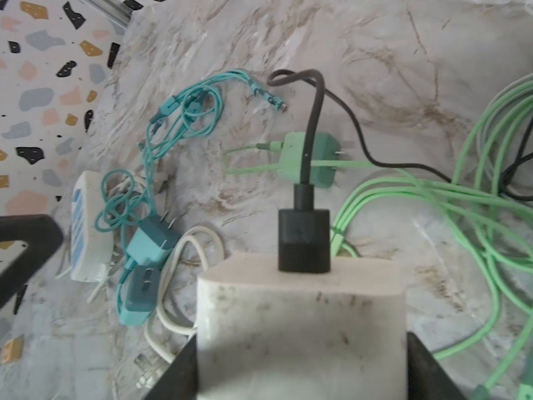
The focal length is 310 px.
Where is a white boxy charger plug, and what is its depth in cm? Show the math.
Location: (299, 328)
Edges: (197, 351), (406, 351)
Size in pixels = 406 - 197 = 209 px
True size ~ 5.0 cm
Distance from the camera = focal length * true size / size in pixels = 310 * 5.0 / 209 = 7.4 cm
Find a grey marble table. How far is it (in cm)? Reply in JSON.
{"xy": [442, 19], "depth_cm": 25.5}
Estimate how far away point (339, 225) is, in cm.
24.5
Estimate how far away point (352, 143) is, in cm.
27.0
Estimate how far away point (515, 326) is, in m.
0.18
